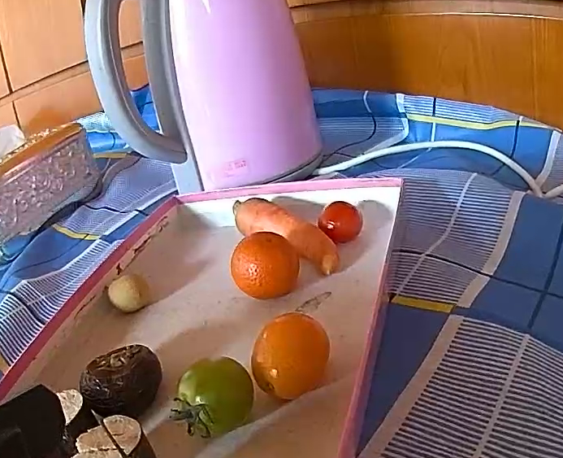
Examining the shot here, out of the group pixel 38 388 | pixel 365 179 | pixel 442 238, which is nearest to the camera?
pixel 38 388

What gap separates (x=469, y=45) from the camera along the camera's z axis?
48.1 centimetres

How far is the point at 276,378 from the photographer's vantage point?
201mm

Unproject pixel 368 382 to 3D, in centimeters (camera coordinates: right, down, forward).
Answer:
(3.6, 6.3, 19.8)

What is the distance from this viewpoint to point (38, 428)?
115 millimetres

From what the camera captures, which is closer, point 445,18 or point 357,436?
point 357,436

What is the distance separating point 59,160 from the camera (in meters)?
0.554

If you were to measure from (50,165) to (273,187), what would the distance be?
31.8 cm

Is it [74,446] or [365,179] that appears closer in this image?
[74,446]

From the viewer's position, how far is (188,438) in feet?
0.671

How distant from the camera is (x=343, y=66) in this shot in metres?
0.577

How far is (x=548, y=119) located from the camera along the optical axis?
46.1 cm

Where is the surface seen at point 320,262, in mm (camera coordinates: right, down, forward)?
(23, 20, 300)

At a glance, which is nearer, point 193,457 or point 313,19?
point 193,457

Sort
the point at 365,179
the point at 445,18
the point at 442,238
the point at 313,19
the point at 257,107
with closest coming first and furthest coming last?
the point at 442,238 < the point at 365,179 < the point at 257,107 < the point at 445,18 < the point at 313,19

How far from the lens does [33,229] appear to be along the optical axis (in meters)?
0.529

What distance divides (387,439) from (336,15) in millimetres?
505

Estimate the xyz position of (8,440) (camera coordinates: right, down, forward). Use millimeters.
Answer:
(-69, 44, 100)

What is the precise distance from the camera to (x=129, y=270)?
344 mm

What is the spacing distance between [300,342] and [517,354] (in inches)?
4.13

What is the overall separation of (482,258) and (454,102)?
264mm

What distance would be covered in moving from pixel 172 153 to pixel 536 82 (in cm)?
35.6

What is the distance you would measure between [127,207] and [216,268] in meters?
0.228
